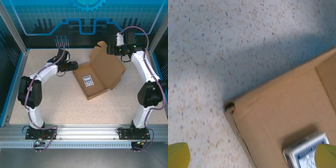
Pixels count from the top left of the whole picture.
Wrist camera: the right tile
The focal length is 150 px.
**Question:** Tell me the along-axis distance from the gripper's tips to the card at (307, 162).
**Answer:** 75 millimetres

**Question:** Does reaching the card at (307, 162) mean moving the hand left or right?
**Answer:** Right

